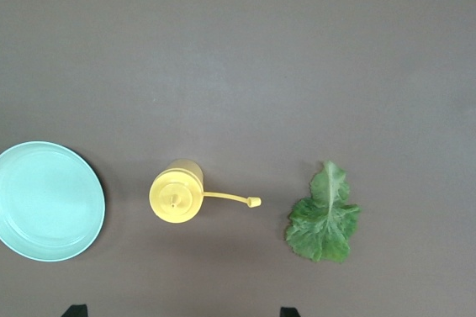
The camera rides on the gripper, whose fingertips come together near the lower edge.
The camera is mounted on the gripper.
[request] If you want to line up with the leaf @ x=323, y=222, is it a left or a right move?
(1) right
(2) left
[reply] 1
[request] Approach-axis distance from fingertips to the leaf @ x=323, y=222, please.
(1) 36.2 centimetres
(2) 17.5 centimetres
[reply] 1
